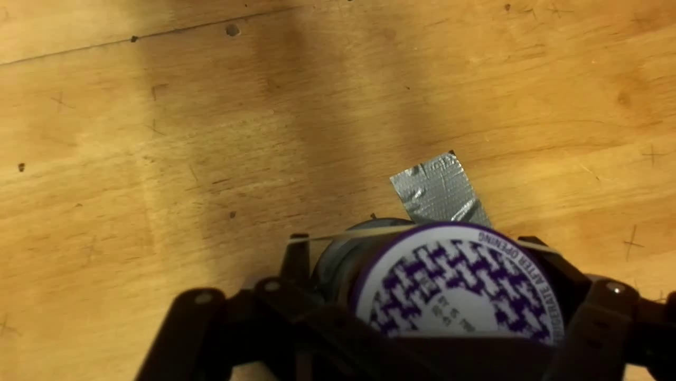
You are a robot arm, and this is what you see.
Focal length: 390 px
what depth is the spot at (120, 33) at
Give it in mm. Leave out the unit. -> 267
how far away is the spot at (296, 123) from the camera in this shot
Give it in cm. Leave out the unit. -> 26
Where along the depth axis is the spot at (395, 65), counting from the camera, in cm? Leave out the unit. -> 27
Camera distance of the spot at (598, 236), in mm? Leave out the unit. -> 254
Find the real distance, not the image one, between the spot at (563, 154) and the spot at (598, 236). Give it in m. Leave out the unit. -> 0.06
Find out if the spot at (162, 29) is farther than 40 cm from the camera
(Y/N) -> N.
